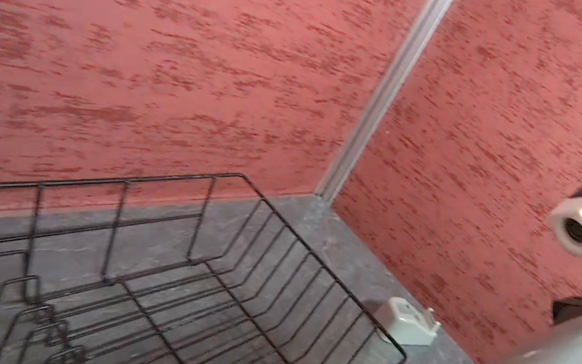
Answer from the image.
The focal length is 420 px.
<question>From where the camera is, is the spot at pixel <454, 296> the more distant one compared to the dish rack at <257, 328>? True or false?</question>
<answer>True.</answer>
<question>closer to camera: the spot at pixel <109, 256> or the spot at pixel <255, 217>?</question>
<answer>The spot at pixel <109, 256>.</answer>
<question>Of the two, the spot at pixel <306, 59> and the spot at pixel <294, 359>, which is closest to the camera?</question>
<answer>The spot at pixel <294, 359>.</answer>
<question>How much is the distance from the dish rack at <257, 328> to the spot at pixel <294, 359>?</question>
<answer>6.4 cm.</answer>
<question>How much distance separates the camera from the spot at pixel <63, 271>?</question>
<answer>53.8 cm.</answer>
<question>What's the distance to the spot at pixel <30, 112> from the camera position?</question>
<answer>54.0 cm.</answer>
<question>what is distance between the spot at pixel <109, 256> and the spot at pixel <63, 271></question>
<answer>4.4 cm.</answer>
